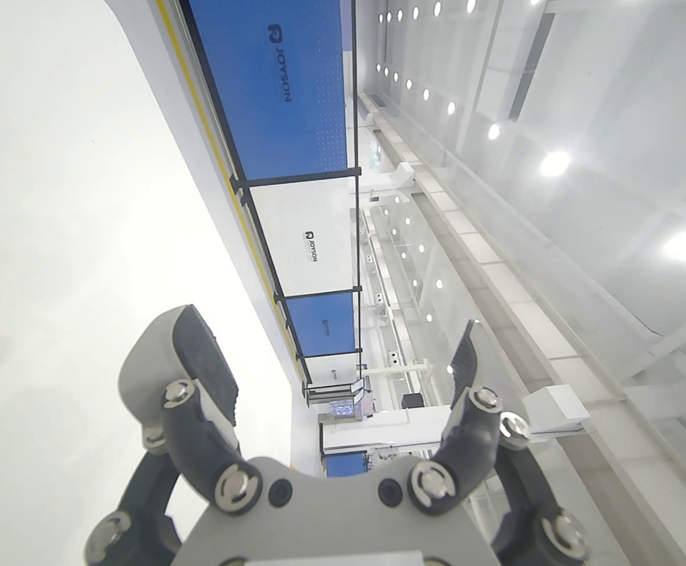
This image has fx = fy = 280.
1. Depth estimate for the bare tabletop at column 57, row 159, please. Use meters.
Somewhere near 0.210 meters.
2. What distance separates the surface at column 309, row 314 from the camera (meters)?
3.174 meters or so.
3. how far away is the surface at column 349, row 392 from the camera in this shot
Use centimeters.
Maybe 369.5 centimeters.
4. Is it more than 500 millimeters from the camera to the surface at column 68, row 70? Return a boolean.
false
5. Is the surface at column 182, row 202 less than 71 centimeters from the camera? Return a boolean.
true
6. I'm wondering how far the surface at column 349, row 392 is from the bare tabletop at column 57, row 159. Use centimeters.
Roughly 390.8 centimeters in a straight line.
